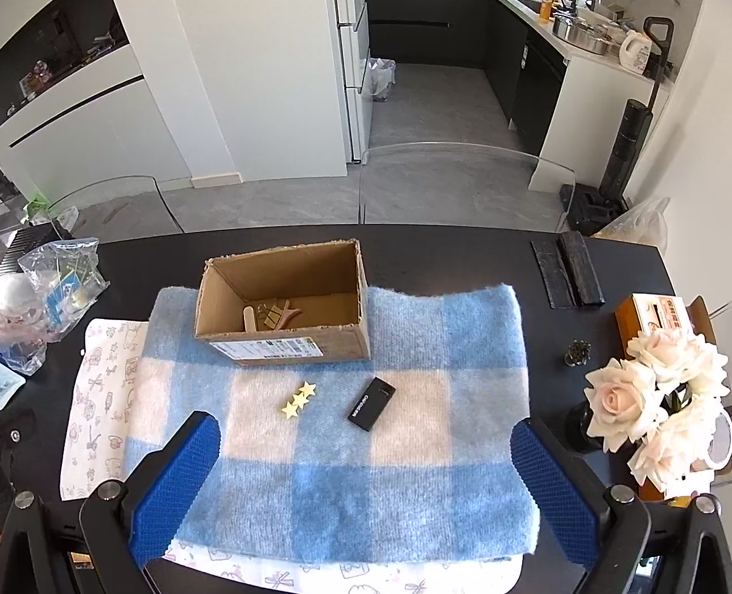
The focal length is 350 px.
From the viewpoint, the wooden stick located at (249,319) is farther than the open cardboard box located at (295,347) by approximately 10 centimeters.
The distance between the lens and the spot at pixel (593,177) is 145 centimeters.
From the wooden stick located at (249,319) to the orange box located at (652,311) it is 65 centimeters.
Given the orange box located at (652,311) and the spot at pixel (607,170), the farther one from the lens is the spot at pixel (607,170).
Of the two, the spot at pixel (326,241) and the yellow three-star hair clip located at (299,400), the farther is the spot at pixel (326,241).
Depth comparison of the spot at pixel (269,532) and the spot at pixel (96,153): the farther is the spot at pixel (96,153).
